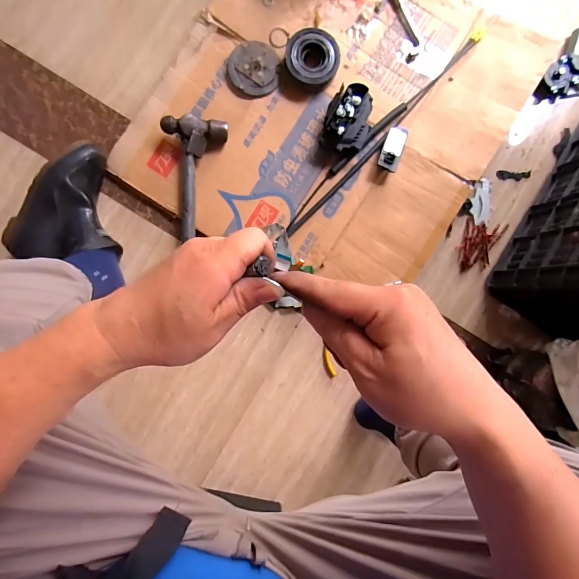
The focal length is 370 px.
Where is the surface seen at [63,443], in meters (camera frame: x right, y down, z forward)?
(-0.198, 0.136, 0.323)

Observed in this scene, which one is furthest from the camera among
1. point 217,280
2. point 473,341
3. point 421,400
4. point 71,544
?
point 473,341

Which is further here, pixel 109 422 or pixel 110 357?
pixel 109 422

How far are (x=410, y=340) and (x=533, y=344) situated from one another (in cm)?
72.2

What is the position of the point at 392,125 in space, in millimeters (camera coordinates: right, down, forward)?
(202, -321, 722)

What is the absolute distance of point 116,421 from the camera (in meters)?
0.699

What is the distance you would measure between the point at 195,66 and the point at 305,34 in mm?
220

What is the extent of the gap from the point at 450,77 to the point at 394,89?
116mm

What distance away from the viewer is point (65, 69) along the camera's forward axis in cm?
72.3

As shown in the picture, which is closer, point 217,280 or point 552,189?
point 217,280

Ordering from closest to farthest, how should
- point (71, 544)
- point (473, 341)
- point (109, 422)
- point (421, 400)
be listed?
1. point (421, 400)
2. point (71, 544)
3. point (109, 422)
4. point (473, 341)

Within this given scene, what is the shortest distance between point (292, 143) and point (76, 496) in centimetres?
65.2

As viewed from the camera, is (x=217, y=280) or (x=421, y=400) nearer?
(x=421, y=400)

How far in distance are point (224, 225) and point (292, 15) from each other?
44.3cm

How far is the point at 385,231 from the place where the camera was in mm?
725

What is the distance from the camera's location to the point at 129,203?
731 millimetres

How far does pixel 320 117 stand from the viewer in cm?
73.3

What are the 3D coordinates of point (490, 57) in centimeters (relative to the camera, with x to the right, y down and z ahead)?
(39.3, -45.5, 72.1)

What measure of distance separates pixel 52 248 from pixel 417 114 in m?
0.742

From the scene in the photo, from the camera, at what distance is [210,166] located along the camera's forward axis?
712mm

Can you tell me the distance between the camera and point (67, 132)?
727 millimetres

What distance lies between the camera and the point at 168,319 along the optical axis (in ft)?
0.722

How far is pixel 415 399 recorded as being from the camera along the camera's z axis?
0.197 m
